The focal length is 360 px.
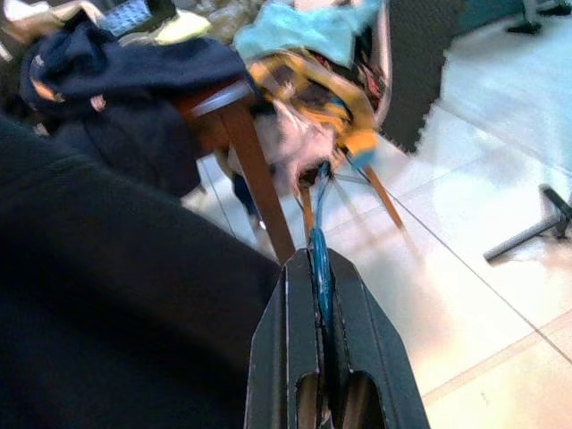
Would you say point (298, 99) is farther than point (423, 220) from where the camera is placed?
No

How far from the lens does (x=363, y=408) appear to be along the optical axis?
6.6 cm

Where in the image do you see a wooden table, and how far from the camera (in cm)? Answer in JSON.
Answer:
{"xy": [234, 125], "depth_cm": 50.6}

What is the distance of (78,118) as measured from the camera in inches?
18.41

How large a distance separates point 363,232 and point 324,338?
1028 millimetres

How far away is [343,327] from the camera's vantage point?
2.88 inches

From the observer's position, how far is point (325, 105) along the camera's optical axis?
70.7cm

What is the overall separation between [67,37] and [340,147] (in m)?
0.490

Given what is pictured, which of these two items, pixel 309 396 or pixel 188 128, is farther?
pixel 188 128

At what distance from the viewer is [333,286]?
0.086m

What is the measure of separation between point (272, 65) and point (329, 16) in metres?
0.179

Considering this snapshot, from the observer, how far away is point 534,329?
2.583 ft

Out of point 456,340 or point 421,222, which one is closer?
point 456,340

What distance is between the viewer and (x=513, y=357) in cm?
76.1

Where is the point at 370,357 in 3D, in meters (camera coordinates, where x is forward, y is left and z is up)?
(0.067, -0.016, -0.028)

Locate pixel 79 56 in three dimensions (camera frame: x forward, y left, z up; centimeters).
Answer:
(47.1, 27.0, 20.0)

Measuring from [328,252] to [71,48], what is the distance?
1.747 ft

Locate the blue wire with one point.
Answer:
(319, 261)

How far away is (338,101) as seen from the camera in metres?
0.705
